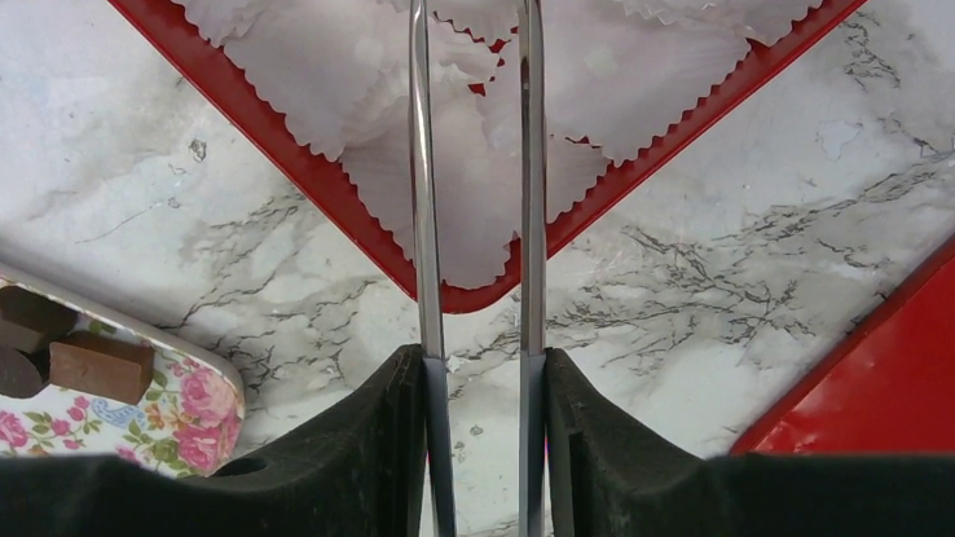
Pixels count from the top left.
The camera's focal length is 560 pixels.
Operator: Can you estimate how wide the chocolate seen at <101, 366> actually is? (Unit: centimetres) Reply in plain English.
Robot: The width of the chocolate seen at <101, 366> is 2.3 cm.
Operator: how far apart the floral tray seen at <174, 432> and the chocolate seen at <101, 366>
(Unit: centimetres) Reply in plain English.
Robot: The distance of the floral tray seen at <174, 432> from the chocolate seen at <101, 366> is about 4.9 cm.
